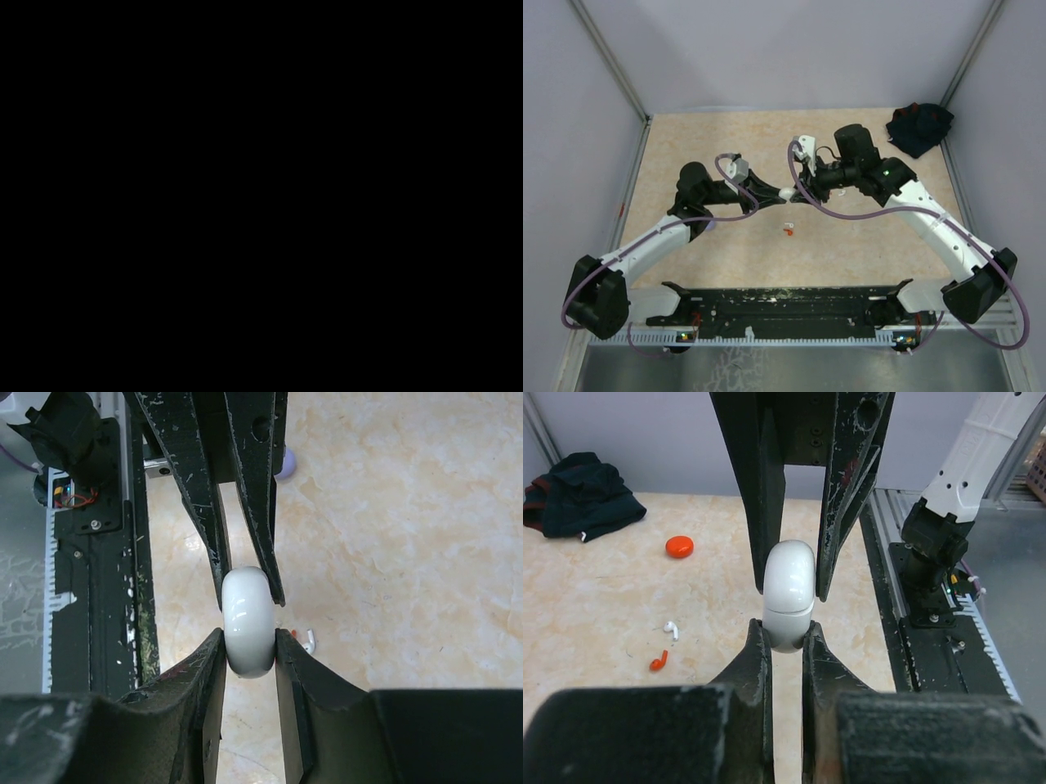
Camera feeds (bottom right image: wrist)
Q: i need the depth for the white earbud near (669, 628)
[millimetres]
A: Approximately 458 mm.
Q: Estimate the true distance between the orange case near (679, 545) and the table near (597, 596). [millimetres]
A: Approximately 155 mm.
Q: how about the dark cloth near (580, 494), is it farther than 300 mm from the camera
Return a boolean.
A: True
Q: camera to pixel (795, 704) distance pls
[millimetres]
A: Approximately 396 mm.
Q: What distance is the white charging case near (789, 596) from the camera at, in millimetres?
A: Approximately 121 mm.
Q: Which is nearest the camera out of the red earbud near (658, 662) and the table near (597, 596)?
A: The red earbud.
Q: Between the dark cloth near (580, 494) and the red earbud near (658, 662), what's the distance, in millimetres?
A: Approximately 409 mm.
